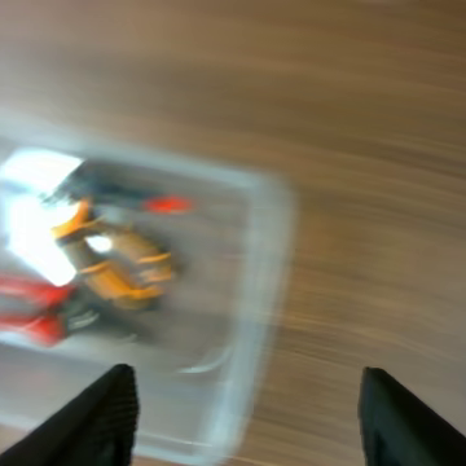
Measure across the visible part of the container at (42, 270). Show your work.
Physical span ≈ 25.9 cm
Endpoints: (7, 423), (74, 132)
Span in the image = √((74 - 7)² + (423 - 132)²) = 299 px
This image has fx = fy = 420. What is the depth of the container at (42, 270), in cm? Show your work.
Distance = focal length × physical span / span in the image = 420 × 25.9 / 299 = 36.4 cm
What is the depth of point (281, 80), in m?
0.346
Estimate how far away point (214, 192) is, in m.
0.350
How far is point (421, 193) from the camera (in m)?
0.343
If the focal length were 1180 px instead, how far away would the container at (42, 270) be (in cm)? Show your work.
Distance = focal length × physical span / span in the image = 1180 × 25.9 / 299 = 102.2 cm
